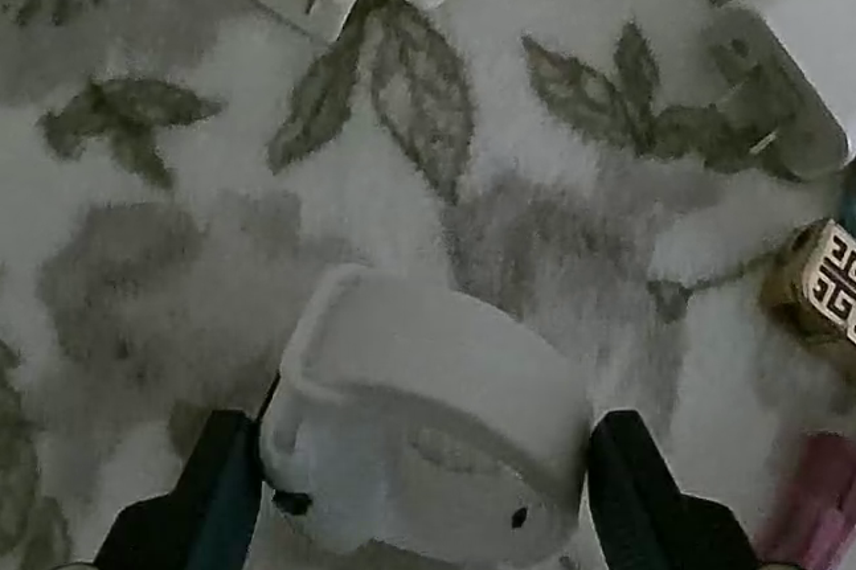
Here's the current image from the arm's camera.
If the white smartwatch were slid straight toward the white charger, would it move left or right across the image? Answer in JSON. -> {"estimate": "right"}
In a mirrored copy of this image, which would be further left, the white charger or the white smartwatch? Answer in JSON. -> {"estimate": "the white charger"}
